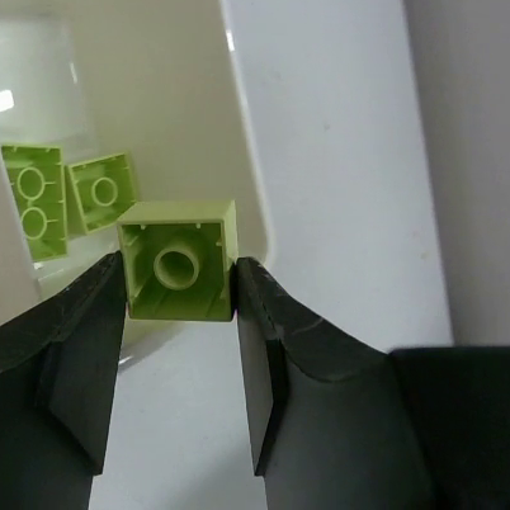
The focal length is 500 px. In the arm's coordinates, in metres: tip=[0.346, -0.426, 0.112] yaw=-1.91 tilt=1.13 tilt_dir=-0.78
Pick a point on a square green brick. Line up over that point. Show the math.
Square green brick: pixel (178, 244)
Where the gripper would land: (188, 266)
Gap right in the picture ≈ -0.009 m
Gap up in the picture ≈ 0.006 m
Picture right, in the arm's axes = (cos(yaw), sin(yaw)) = (cos(-1.91), sin(-1.91)) = (-0.333, -0.943)
Picture up, in the arm's axes = (-sin(yaw), cos(yaw)) = (0.943, -0.333)
Move = gap right × picture right + gap up × picture up = -0.009 × (-0.333, -0.943) + 0.006 × (0.943, -0.333) = (0.009, 0.006) m
Target = tip + move = (0.346, -0.426) + (0.009, 0.006) = (0.355, -0.420) m
Distance to move = √(0.009² + 0.006²) = 0.011 m
Lined up before moving (within 0.02 m)? 0.011 < 0.02, so yes
